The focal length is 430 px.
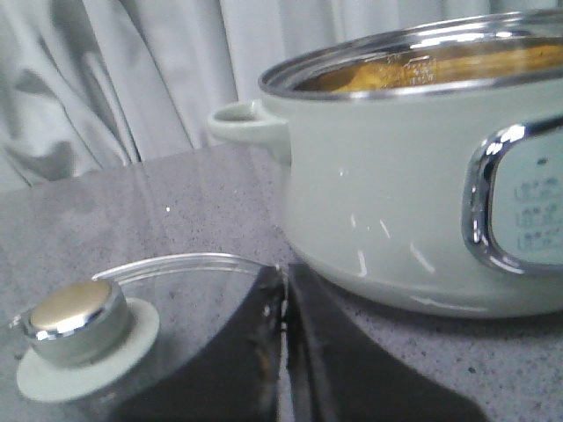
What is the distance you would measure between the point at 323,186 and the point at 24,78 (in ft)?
1.793

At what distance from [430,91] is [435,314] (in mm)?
120

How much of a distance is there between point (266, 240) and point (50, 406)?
18.9cm

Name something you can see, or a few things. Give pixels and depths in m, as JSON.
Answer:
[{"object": "yellow-orange glow", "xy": [493, 66], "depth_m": 0.348}]

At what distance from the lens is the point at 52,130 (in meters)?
0.603

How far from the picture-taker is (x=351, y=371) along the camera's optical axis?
0.211 feet

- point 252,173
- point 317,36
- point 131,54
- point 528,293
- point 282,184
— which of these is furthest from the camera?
point 317,36

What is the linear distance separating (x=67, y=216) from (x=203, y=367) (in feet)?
1.637

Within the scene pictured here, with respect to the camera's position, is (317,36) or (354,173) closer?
(354,173)

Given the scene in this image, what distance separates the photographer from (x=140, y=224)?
0.449m

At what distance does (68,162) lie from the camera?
63.0 centimetres

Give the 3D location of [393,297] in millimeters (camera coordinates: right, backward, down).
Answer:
(59, -231, 55)

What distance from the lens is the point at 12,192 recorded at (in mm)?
625

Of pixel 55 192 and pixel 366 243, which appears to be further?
pixel 55 192

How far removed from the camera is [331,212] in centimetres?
23.0

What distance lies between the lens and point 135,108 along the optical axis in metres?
0.609

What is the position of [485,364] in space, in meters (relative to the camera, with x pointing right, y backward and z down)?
(0.100, -0.216, 0.084)

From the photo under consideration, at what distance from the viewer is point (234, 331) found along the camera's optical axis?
79mm
